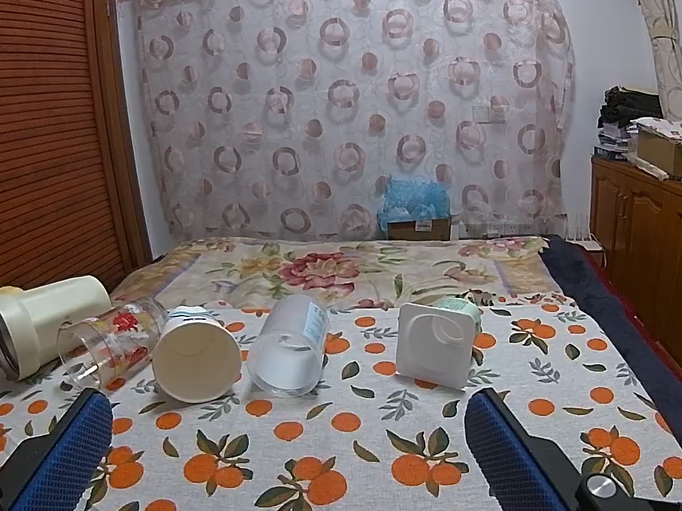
If you were aiming the camera, would you swing it right or left to put the white paper cup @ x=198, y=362 dead centre?
Answer: left
Starting from the centre of the picture, which direction leads away from the white paper cup, left or right?
Answer: right
